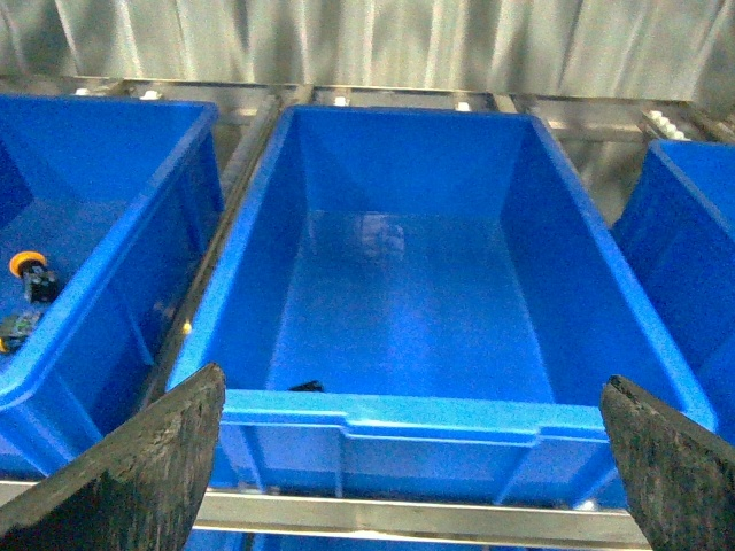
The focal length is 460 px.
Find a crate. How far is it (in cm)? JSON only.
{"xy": [422, 263], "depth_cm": 66.5}
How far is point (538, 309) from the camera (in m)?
0.56
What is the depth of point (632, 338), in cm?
35.4
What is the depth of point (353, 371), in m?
0.52
